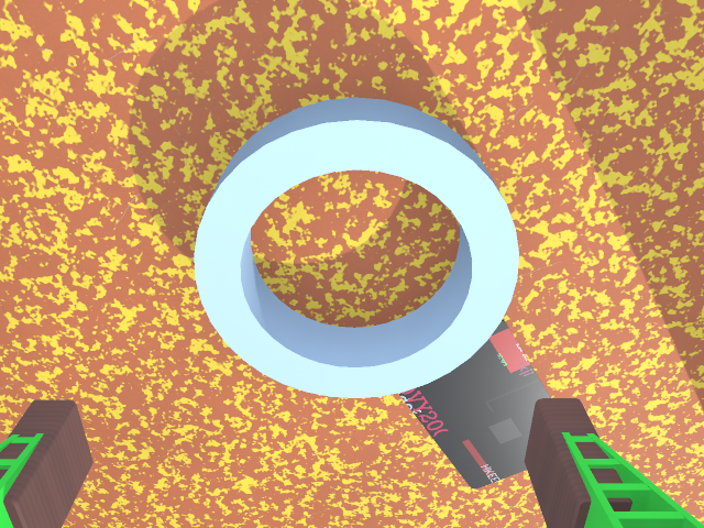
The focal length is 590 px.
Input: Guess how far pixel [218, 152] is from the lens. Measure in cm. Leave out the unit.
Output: 19.6
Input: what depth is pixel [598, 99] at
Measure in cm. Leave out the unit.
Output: 18.9
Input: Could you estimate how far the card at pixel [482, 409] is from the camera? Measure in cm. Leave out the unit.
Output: 25.6
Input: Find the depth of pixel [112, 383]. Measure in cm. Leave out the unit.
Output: 24.7
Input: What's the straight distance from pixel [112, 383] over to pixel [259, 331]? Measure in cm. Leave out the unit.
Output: 8.6
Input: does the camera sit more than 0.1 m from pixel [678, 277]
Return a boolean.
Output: true
